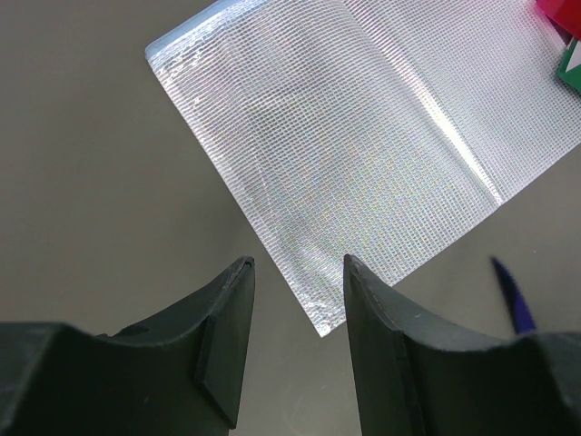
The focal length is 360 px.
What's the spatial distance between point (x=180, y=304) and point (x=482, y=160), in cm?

27.8 cm

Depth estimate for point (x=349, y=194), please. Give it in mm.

267 mm

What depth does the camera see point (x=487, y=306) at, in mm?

279 mm

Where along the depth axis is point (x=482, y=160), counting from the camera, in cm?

28.9 cm

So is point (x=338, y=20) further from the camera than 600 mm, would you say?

no

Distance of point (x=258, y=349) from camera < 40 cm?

yes

